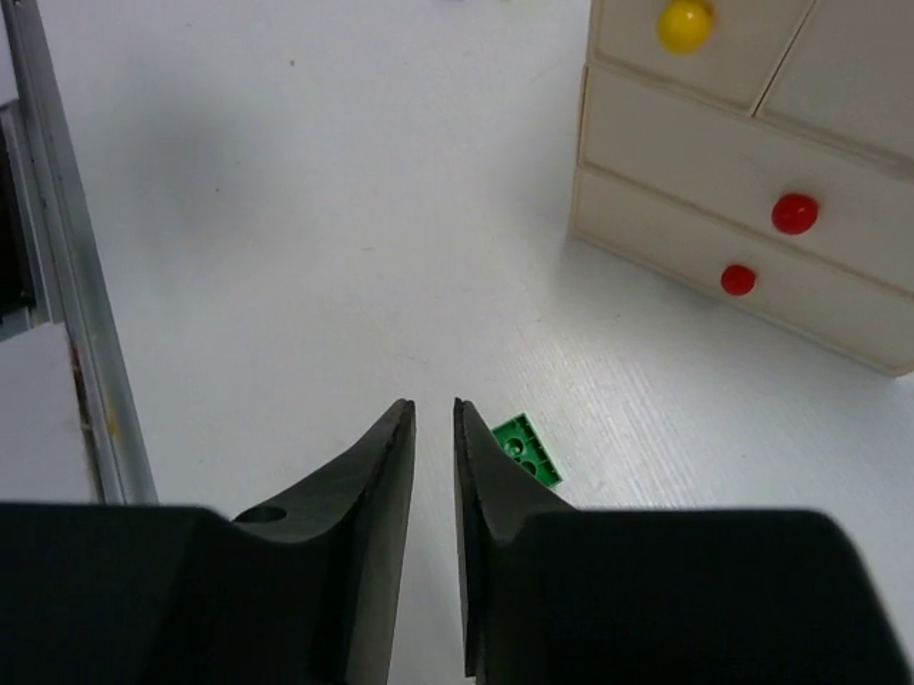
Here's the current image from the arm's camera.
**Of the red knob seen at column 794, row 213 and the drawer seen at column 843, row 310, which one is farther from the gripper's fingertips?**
drawer

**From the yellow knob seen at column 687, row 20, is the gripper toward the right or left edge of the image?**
left

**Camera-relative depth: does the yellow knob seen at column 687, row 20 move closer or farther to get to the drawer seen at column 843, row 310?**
farther

